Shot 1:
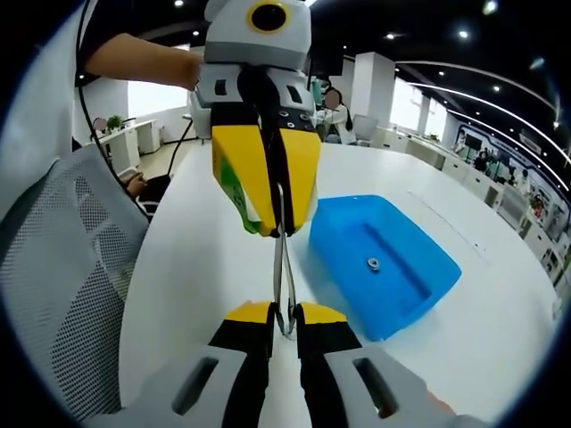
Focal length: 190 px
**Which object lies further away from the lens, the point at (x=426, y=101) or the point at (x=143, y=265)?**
The point at (x=426, y=101).

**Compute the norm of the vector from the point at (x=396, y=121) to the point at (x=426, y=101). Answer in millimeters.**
1671 mm.

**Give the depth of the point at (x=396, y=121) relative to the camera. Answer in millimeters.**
3915 mm.

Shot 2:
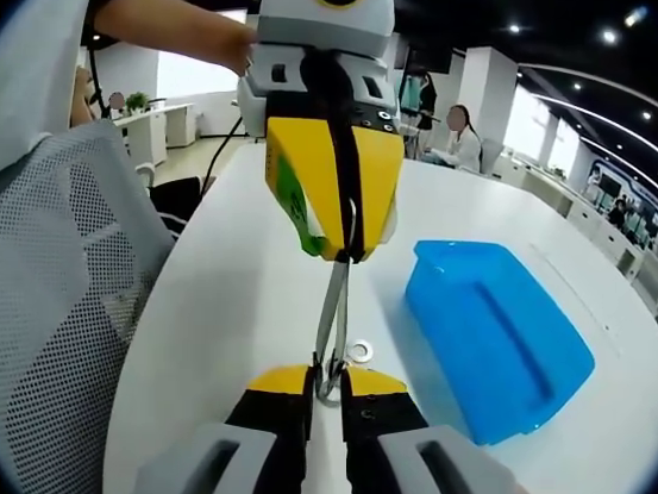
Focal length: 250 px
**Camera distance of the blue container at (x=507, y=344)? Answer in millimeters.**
175 mm.

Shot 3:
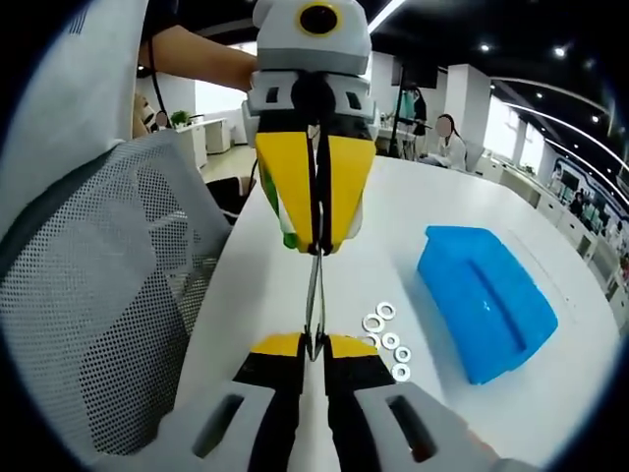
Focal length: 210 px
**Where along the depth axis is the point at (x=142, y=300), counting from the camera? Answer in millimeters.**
139 mm.

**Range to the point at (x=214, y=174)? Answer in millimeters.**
2529 mm.

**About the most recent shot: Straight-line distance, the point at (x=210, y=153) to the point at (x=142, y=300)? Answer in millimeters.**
4284 mm.

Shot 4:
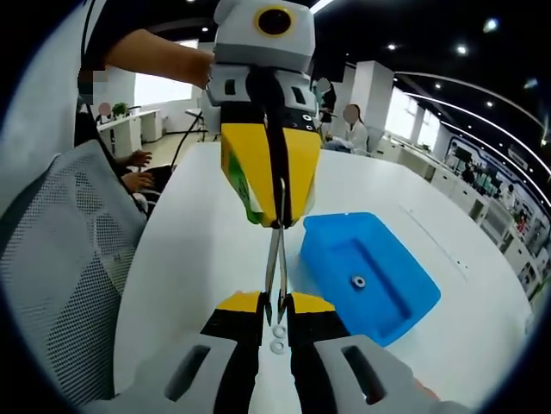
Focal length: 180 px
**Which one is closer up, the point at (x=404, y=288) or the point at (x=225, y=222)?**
The point at (x=404, y=288).

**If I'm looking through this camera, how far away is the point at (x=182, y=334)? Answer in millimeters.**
123 mm.

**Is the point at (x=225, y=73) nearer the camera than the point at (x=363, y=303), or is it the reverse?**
The point at (x=225, y=73).

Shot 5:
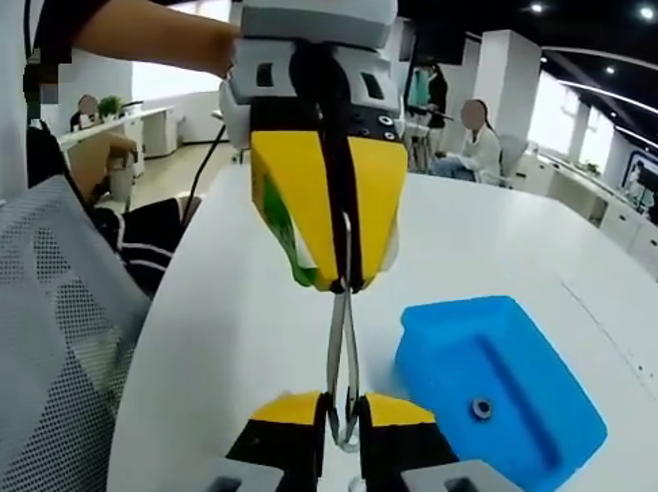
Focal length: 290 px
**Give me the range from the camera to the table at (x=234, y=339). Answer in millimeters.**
226 mm.

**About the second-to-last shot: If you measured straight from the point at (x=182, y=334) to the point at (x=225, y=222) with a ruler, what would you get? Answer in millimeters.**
175 mm.

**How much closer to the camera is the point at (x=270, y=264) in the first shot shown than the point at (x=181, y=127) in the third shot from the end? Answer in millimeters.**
2359 mm.

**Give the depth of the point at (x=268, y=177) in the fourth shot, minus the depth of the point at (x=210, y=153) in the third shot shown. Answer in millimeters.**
-3427 mm.

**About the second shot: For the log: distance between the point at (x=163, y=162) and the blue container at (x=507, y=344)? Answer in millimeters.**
3664 mm.

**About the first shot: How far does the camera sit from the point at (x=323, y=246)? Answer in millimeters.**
204 mm.

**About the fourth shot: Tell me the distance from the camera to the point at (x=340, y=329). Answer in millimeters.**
64 mm.

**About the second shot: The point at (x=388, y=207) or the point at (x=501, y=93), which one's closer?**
The point at (x=388, y=207).

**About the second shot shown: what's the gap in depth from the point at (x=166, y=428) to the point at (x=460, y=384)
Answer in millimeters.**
41 mm.

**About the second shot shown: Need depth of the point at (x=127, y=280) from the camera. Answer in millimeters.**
185 mm.

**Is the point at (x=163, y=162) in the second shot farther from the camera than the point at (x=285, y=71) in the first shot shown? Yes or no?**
Yes.

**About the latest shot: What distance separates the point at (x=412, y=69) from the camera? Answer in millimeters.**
1537 mm.

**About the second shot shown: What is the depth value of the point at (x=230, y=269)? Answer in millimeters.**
216 mm.

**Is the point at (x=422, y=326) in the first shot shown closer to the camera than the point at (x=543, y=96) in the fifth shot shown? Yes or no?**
Yes.

